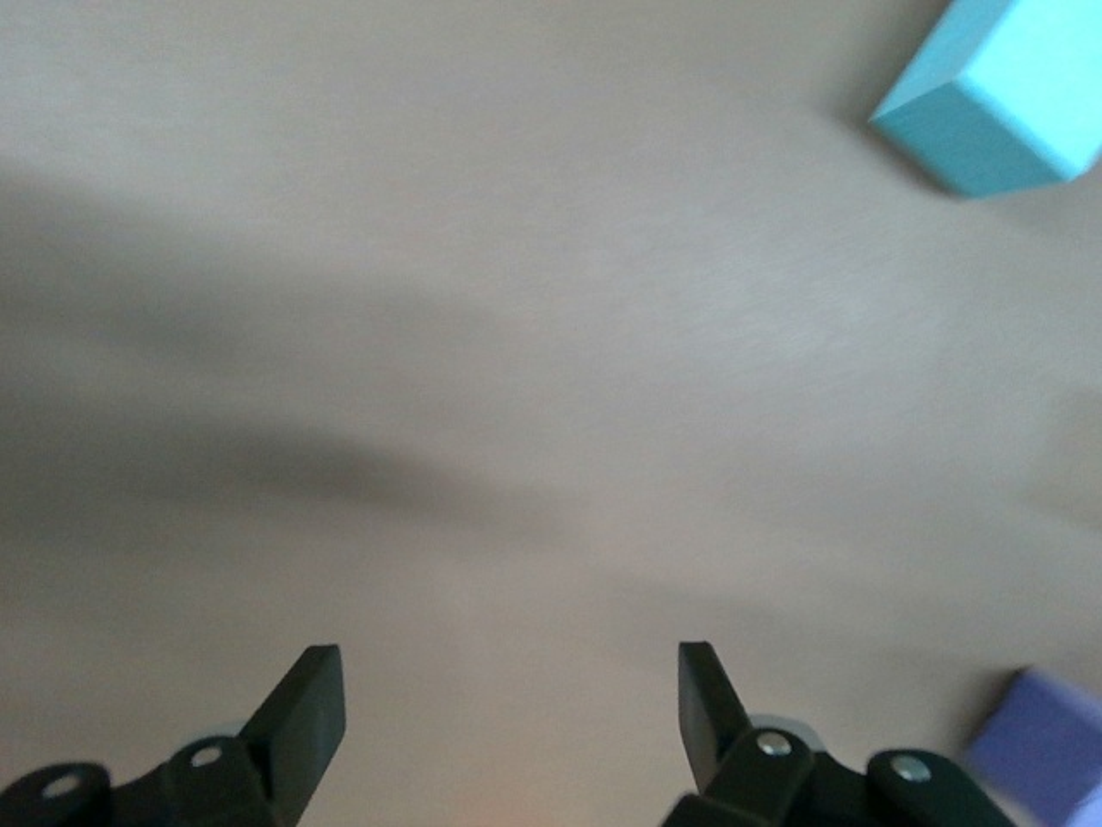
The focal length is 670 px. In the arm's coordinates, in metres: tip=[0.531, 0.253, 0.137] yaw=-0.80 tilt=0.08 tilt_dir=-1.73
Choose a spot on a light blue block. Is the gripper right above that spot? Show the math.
Light blue block: at (992, 107)
Spot straight below the gripper: (512, 492)
Offset right in the picture ≈ 0.175 m
Offset up in the picture ≈ 0.153 m
Picture right, in the arm's axes = (cos(yaw), sin(yaw)) = (cos(-0.80), sin(-0.80)) = (0.697, -0.717)
Picture up, in the arm's axes = (-sin(yaw), cos(yaw)) = (0.717, 0.697)
Move = offset right · picture right + offset up · picture up = 0.175 · (0.697, -0.717) + 0.153 · (0.717, 0.697) = (0.232, -0.019) m
Target = tip + move = (0.531, 0.253) + (0.232, -0.019) = (0.763, 0.234) m
Distance to move = √(0.232² + (-0.019)²) = 0.233 m
Lined up (within 0.02 m)? 0.233 ≥ 0.02, so no
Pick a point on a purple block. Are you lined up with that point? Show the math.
Purple block: at (1039, 748)
Spot straight below the gripper: (512, 492)
Offset right in the picture ≈ 0.251 m
Offset up in the picture ≈ -0.128 m
Picture right, in the arm's axes = (cos(yaw), sin(yaw)) = (cos(-0.80), sin(-0.80)) = (0.697, -0.717)
Picture up, in the arm's axes = (-sin(yaw), cos(yaw)) = (0.717, 0.697)
Move = offset right · picture right + offset up · picture up = 0.251 · (0.697, -0.717) + (-0.128) · (0.717, 0.697) = (0.083, -0.269) m
Target = tip + move = (0.531, 0.253) + (0.083, -0.269) = (0.614, -0.016) m
Distance to move = √(0.083² + (-0.269)²) = 0.282 m
Lined up (within 0.02 m)? 0.282 ≥ 0.02, so no
